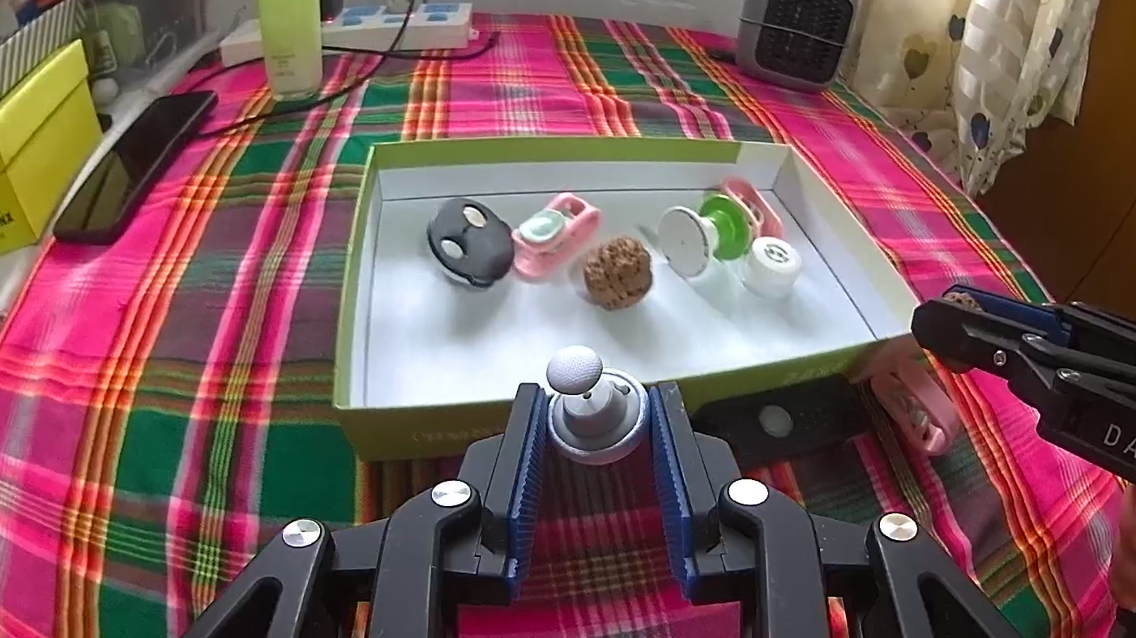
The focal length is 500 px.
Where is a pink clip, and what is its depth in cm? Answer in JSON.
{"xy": [548, 240], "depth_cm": 21.1}
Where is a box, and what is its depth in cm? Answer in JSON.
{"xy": [432, 357], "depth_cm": 18.3}
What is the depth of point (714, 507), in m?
0.07
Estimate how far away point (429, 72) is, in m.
0.36
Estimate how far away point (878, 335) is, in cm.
22.4
